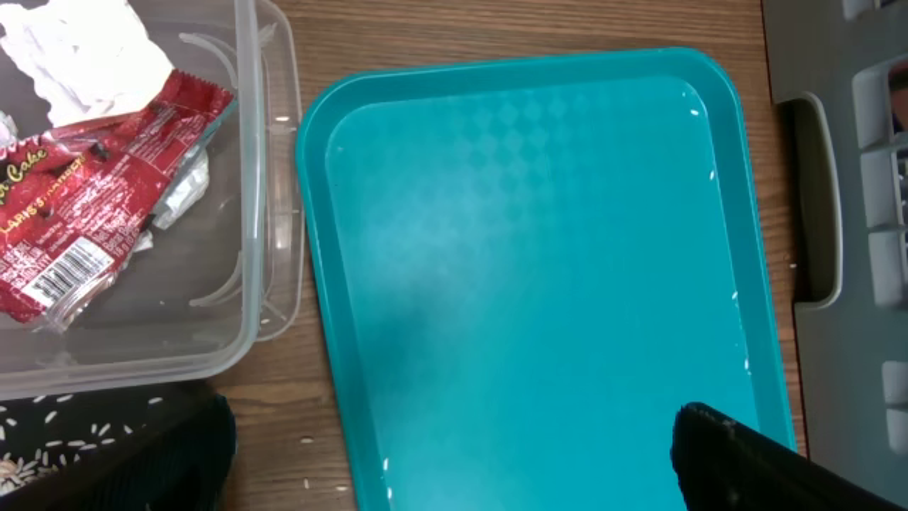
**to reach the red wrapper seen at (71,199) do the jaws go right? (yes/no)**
no

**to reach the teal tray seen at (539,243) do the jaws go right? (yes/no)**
yes

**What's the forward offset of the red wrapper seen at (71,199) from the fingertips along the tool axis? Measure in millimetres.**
120 mm

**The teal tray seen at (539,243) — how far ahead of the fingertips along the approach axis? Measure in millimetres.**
200 mm

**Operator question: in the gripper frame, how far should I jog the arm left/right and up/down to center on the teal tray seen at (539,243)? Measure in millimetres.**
right 55 mm, down 51 mm

